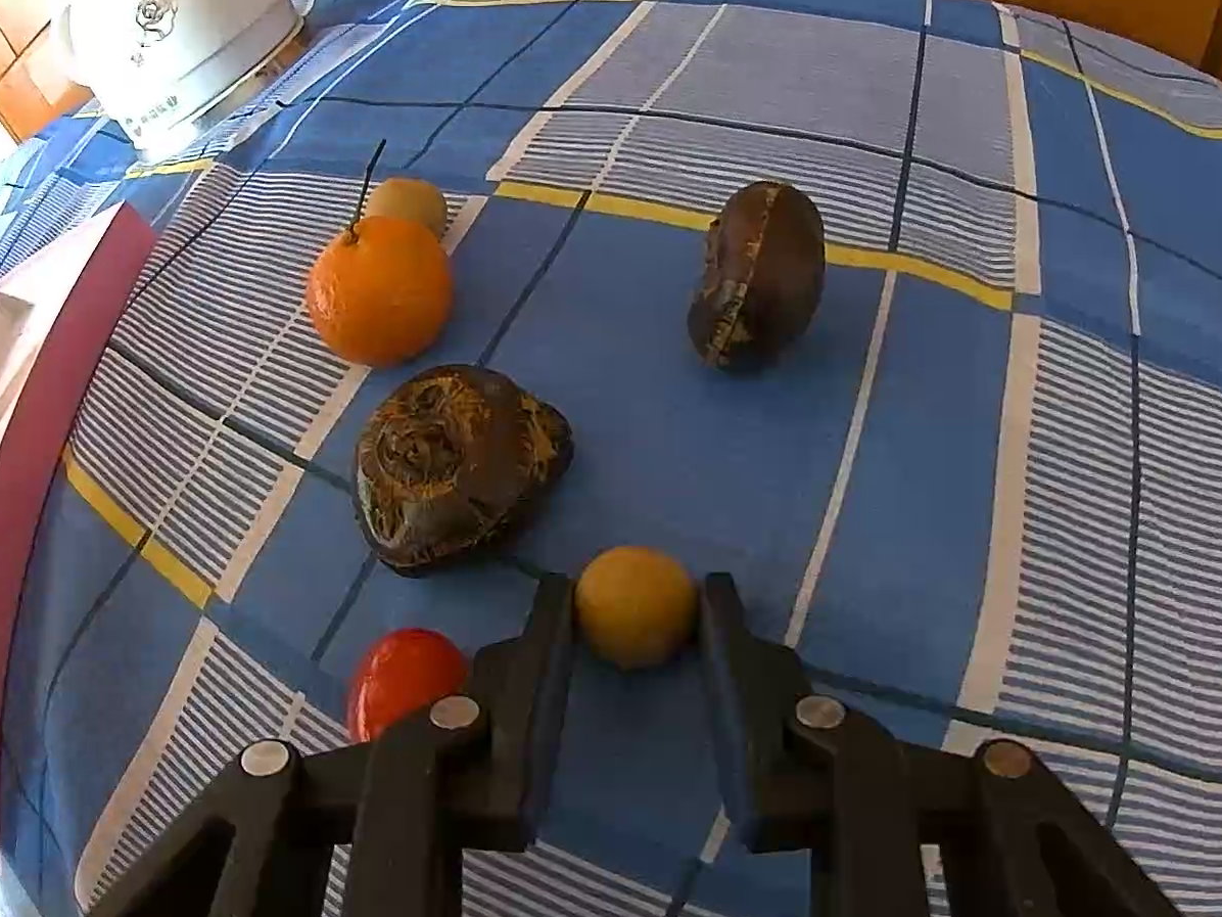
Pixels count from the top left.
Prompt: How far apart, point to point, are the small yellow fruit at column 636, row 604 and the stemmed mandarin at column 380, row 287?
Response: roughly 99 mm

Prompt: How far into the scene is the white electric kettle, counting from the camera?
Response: roughly 231 mm

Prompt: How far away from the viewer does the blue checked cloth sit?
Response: roughly 126 mm

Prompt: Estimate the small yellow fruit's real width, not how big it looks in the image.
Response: roughly 22 mm

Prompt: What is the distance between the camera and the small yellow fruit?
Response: roughly 108 mm

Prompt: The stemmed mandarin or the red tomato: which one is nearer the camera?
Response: the red tomato

